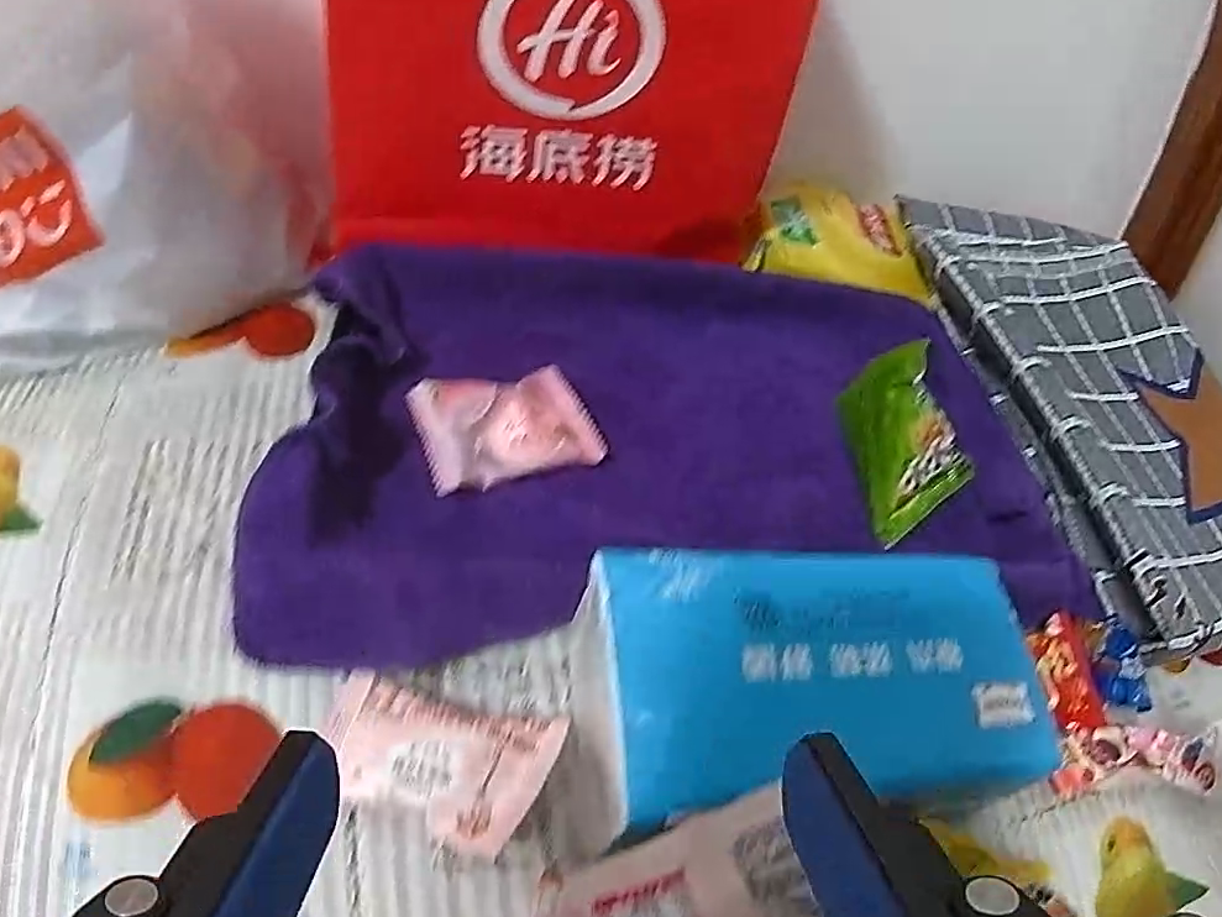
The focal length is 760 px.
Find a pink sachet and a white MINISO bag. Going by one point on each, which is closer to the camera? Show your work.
Pink sachet: at (487, 433), depth ≈ 31.3 cm
White MINISO bag: at (20, 142), depth ≈ 23.0 cm
Depths: 23.0 < 31.3
Closer: white MINISO bag
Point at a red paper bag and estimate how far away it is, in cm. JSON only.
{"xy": [570, 9], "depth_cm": 28.1}
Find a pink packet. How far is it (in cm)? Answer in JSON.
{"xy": [473, 773], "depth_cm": 22.4}
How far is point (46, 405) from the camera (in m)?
0.322
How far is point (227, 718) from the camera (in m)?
0.243
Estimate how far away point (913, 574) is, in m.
0.242
